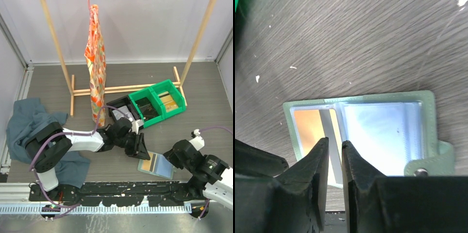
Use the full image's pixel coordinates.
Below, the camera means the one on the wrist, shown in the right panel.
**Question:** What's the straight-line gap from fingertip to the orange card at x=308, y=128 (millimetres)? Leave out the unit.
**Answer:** 93

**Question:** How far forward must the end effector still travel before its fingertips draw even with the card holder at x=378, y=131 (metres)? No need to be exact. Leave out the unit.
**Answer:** 0.03

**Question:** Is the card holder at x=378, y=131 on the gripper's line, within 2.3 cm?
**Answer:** No.

